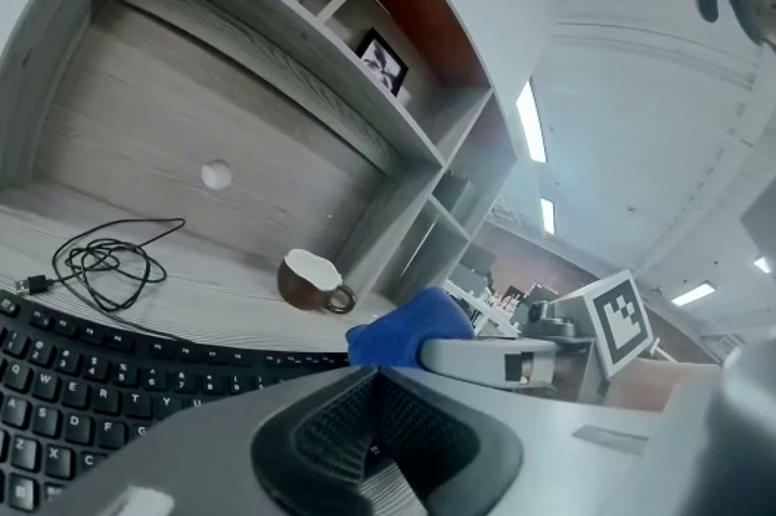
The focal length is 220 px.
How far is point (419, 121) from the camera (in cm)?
46.9
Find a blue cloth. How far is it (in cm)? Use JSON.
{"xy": [391, 342], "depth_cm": 16.7}
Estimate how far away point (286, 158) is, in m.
0.363
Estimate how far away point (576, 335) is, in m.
0.134
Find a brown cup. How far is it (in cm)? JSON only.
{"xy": [298, 292], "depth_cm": 32.0}
